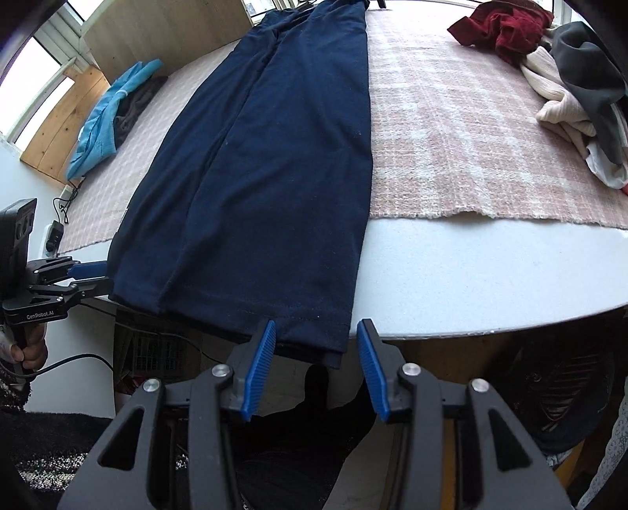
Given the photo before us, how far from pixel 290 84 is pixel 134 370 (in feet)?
3.180

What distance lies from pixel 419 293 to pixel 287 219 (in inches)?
3.88

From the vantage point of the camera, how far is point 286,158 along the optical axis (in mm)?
177

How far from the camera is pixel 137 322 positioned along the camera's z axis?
0.698 meters

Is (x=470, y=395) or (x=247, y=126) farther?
(x=247, y=126)

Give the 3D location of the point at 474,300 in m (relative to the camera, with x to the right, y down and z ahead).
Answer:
(0.098, 0.022, 0.124)

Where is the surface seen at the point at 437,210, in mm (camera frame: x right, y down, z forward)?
(83, -37, 145)

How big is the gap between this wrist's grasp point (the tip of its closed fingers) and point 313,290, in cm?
2.7

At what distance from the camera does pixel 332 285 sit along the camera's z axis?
0.143 meters

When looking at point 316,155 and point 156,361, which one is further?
point 156,361

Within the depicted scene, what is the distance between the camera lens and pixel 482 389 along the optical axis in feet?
0.199

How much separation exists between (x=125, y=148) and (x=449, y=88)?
1.790 feet

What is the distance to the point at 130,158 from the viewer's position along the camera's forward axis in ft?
0.968

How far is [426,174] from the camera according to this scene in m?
0.153

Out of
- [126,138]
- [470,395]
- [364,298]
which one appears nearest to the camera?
[470,395]

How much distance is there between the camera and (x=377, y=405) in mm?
71

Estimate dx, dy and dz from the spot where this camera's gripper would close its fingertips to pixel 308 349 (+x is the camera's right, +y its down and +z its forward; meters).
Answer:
(-0.004, 0.013, 0.008)

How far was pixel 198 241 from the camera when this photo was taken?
16.2cm

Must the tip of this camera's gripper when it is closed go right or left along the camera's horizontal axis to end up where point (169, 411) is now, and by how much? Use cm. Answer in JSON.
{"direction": "left", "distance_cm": 5.1}

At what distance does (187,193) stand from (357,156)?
6.11 inches

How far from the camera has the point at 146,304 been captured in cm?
17.5

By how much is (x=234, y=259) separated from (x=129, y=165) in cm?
31.3

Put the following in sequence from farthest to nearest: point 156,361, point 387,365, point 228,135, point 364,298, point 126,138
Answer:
1. point 156,361
2. point 126,138
3. point 228,135
4. point 364,298
5. point 387,365

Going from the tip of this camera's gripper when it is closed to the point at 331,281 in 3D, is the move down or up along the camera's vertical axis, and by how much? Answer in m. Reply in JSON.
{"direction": "up", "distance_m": 0.027}

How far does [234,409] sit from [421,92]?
0.279 metres

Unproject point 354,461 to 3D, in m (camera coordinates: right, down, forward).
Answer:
(0.150, 0.731, 0.674)

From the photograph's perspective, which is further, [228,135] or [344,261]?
[228,135]
